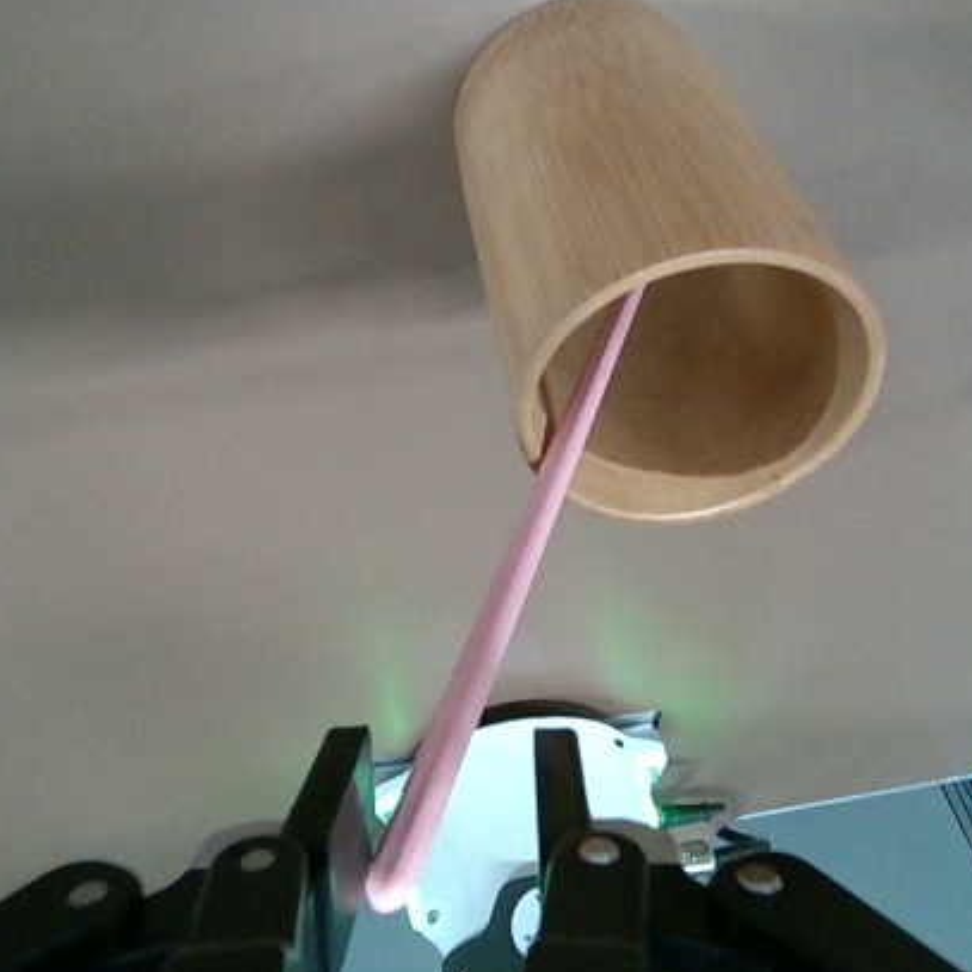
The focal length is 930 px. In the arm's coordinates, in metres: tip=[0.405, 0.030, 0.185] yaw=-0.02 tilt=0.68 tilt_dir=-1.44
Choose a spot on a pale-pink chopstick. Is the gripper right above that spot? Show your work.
Pale-pink chopstick: pixel (524, 576)
Spot straight below the gripper: (399, 210)
Error right in the image: about 0.017 m
Error up in the image: about 0.014 m, ignoring height (the point only appears below the landing spot because of the viewpoint)
Image right, in the arm's axes = (cos(yaw), sin(yaw)) = (cos(-0.02), sin(-0.02)) = (1.000, -0.020)
Image up, in the arm's axes = (-sin(yaw), cos(yaw)) = (0.020, 1.000)
Move = error right * image right + error up * image up = 0.017 * (1.000, -0.020) + 0.014 * (0.020, 1.000) = (0.017, 0.014) m
Target = tip + move = (0.405, 0.030) + (0.017, 0.014) = (0.422, 0.044) m
Length of the move = sqrt(0.017^2 + 0.014^2) = 0.022 m
Lined up (within 0.02 m)? 0.022 >= 0.02, so no
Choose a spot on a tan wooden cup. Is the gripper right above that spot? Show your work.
Tan wooden cup: pixel (638, 216)
Spot straight below the gripper: (399, 210)
Error right in the image: about 0.047 m
Error up in the image: about 0.061 m
Image right, in the arm's axes = (cos(yaw), sin(yaw)) = (cos(-0.02), sin(-0.02)) = (1.000, -0.020)
Image up, in the arm's axes = (-sin(yaw), cos(yaw)) = (0.020, 1.000)
Move = error right * image right + error up * image up = 0.047 * (1.000, -0.020) + 0.061 * (0.020, 1.000) = (0.048, 0.060) m
Target = tip + move = (0.405, 0.030) + (0.048, 0.060) = (0.453, 0.090) m
Length of the move = sqrt(0.048^2 + 0.060^2) = 0.077 m
Lined up (within 0.02 m)? 0.077 >= 0.02, so no
